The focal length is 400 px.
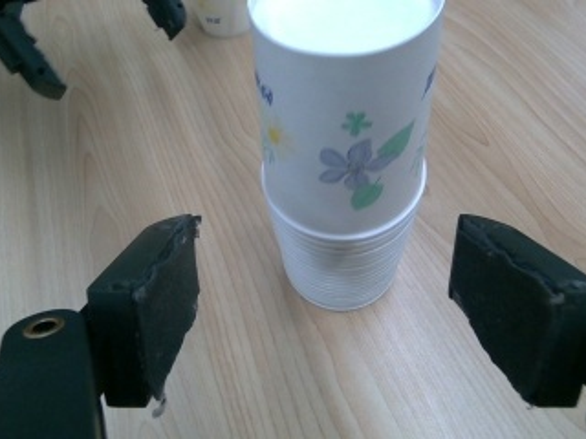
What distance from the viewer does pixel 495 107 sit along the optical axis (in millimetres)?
312

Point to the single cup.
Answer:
(220, 15)

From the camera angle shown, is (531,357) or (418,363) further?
(418,363)

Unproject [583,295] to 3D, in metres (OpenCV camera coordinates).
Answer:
(0.047, 0.012, 0.064)

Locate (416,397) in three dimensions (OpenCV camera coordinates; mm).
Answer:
(68, 98, 218)

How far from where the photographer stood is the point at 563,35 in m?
0.34

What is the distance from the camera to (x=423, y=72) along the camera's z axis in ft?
0.38

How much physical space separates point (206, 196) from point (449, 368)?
0.650 feet

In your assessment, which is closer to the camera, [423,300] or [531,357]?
[531,357]

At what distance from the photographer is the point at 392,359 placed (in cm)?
22.9

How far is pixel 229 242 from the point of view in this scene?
0.909 ft

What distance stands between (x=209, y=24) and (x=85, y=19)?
0.15 meters

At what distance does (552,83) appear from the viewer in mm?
318

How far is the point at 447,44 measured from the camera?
0.35 metres

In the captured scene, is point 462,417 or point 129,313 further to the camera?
point 462,417

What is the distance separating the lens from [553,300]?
66 millimetres

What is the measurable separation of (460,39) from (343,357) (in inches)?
11.65

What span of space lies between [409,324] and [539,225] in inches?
4.39
